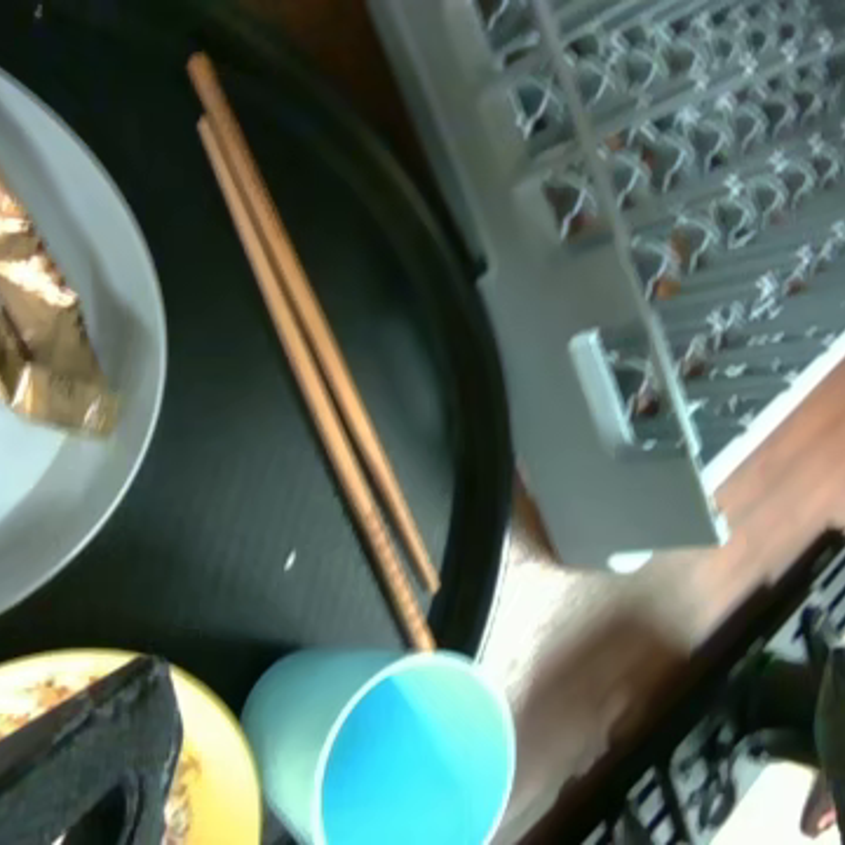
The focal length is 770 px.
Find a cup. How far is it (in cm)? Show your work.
Pixel: (379, 726)
Edge pixels: (254, 747), (515, 747)
Span in pixels = 515 - 254 = 261 px
Actual span ~ 9.0 cm
Distance = focal length * actual span / span in pixels = 770 * 9.0 / 261 = 26.6 cm
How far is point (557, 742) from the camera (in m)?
0.405
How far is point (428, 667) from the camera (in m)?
0.262
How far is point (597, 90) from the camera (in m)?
0.438
